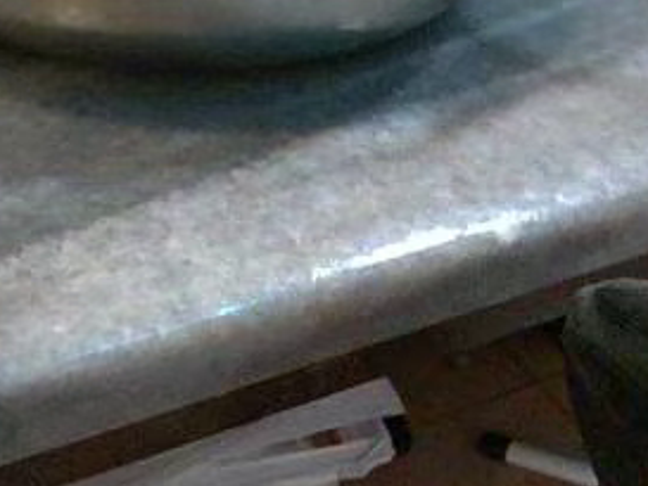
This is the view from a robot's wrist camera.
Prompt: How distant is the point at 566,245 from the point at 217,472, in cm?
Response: 51.3 centimetres.

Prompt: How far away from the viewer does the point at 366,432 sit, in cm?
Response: 68.4 centimetres.

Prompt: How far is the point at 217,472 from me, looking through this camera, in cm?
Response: 62.9 centimetres.

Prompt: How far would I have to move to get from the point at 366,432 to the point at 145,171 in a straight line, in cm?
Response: 57.5 centimetres.

